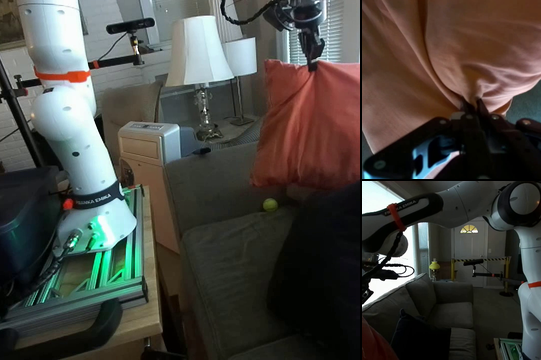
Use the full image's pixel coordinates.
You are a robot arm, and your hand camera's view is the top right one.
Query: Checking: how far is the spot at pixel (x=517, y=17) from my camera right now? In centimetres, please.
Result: 14.7
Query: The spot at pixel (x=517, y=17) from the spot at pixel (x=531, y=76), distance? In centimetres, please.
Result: 5.2
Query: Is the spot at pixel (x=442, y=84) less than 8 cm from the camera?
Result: Nope
